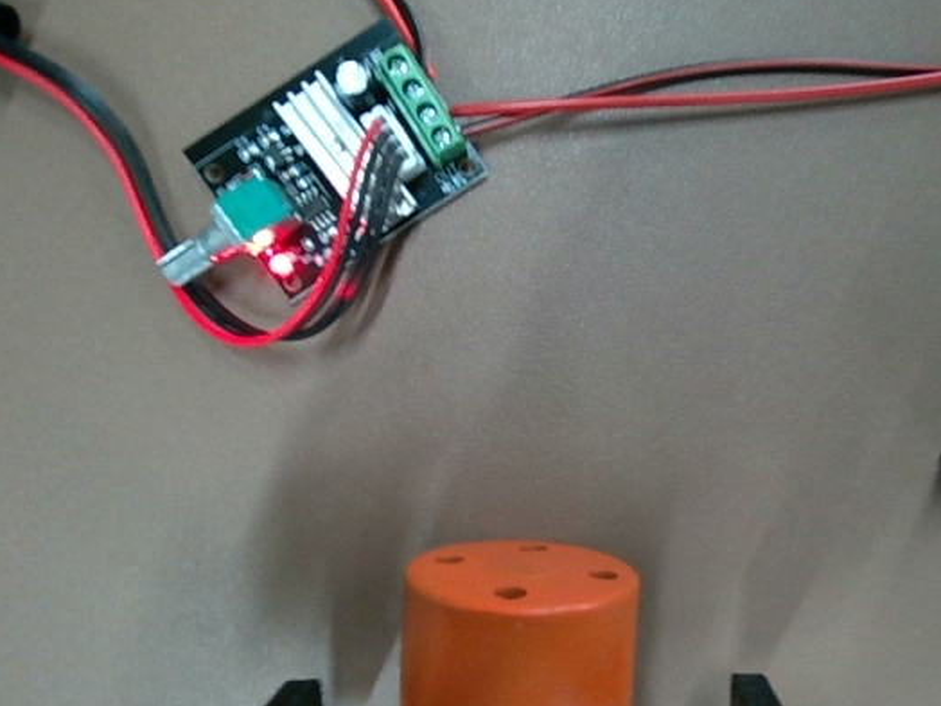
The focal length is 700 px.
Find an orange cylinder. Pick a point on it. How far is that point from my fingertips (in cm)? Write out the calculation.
Where the fingertips would meet: pixel (531, 693), depth ≈ 16.4 cm
Orange cylinder: pixel (519, 629), depth ≈ 11.7 cm
Ahead = object depth − fingertip depth = 11.7 − 16.4 = -4.7 cm
Right of the fingertips ≈ 0.1 cm
Down from the fingertips ≈ -2.9 cm
Straight-line distance = √(ahead² + right² + down²) = √((-4.7)² + 0.1² + (-2.9)²) = 5.5 cm
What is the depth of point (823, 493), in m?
0.164
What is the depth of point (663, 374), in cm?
15.7
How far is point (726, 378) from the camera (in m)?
0.159
